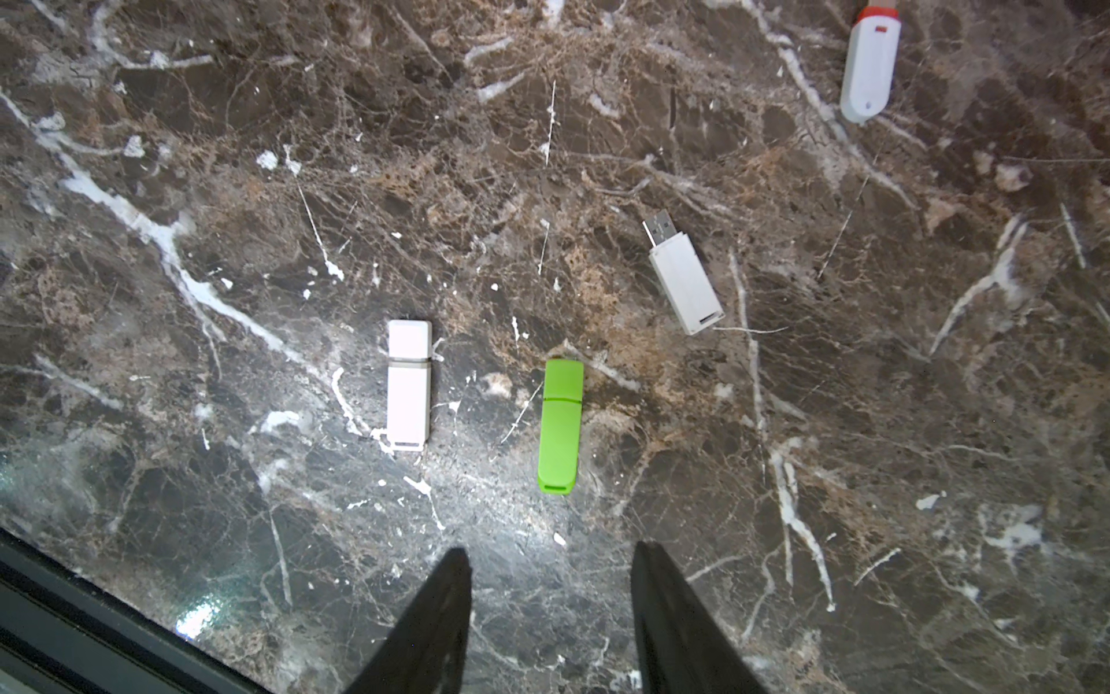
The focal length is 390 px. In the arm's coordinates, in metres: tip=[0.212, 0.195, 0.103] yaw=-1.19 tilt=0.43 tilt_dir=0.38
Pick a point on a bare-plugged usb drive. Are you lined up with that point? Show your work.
Bare-plugged usb drive: at (676, 264)
Spot straight below the gripper: (554, 454)
Error right in the image ≈ 0.055 m
Error up in the image ≈ 0.083 m
Image right, in the arm's axes = (cos(yaw), sin(yaw)) = (cos(-1.19), sin(-1.19)) = (0.372, -0.928)
Image up, in the arm's axes = (-sin(yaw), cos(yaw)) = (0.928, 0.372)
Move = error right * image right + error up * image up = 0.055 * (0.372, -0.928) + 0.083 * (0.928, 0.372) = (0.097, -0.020) m
New position = tip + move = (0.212, 0.195) + (0.097, -0.020) = (0.309, 0.175) m
Distance to move = sqrt(0.097^2 + (-0.020)^2) = 0.099 m
Lined up (within 0.02 m)? 0.099 >= 0.02, so no
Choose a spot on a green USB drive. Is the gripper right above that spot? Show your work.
Green USB drive: at (561, 423)
Spot straight below the gripper: (554, 454)
Error right in the image ≈ 0.003 m
Error up in the image ≈ 0.014 m
Image right, in the arm's axes = (cos(yaw), sin(yaw)) = (cos(-1.19), sin(-1.19)) = (0.372, -0.928)
Image up, in the arm's axes = (-sin(yaw), cos(yaw)) = (0.928, 0.372)
Move = error right * image right + error up * image up = 0.003 * (0.372, -0.928) + 0.014 * (0.928, 0.372) = (0.014, 0.002) m
New position = tip + move = (0.212, 0.195) + (0.014, 0.002) = (0.226, 0.197) m
Distance to move = sqrt(0.014^2 + 0.002^2) = 0.014 m
Lined up (within 0.02 m)? 0.014 < 0.02, so yes
